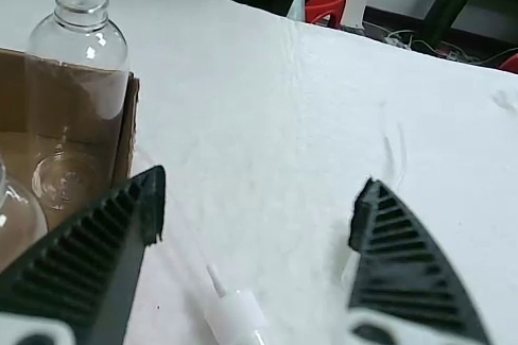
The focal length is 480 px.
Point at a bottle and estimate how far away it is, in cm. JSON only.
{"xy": [76, 49], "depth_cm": 17.5}
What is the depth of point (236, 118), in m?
0.313
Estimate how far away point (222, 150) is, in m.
0.289
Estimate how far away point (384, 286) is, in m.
0.085
